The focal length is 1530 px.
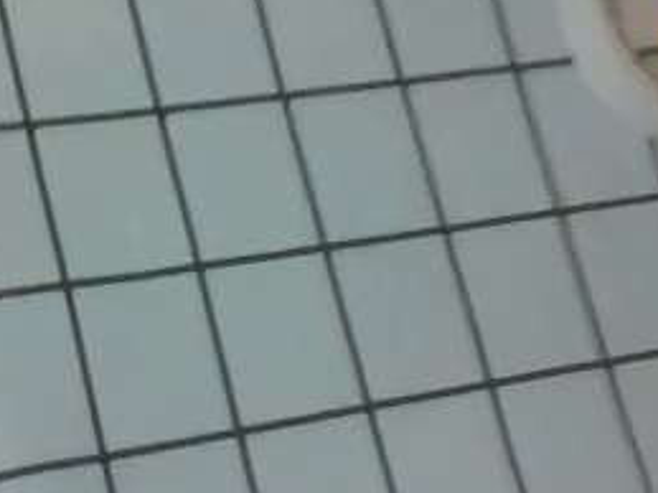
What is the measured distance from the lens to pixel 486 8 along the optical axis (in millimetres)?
483

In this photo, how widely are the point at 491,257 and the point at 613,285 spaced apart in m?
0.040

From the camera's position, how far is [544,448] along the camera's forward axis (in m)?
0.451

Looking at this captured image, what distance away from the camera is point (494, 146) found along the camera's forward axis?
47.1 centimetres

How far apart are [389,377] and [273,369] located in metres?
0.035

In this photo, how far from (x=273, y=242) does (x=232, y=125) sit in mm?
36

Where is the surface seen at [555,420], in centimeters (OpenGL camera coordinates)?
(6.4, -5.0, -45.4)

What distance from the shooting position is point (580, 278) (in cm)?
47.0

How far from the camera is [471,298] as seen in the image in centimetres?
45.4

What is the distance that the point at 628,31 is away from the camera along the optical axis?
500mm

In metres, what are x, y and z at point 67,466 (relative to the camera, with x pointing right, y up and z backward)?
(-0.068, -0.058, -0.394)

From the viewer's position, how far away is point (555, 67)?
0.487m

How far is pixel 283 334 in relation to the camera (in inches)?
16.84

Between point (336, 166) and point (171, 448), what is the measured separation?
0.098 m

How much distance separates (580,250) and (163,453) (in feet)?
0.479

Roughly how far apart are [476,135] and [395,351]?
0.074m

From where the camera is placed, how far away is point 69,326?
40.4 centimetres

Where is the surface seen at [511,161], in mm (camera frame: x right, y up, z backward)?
(54, 25, -472)
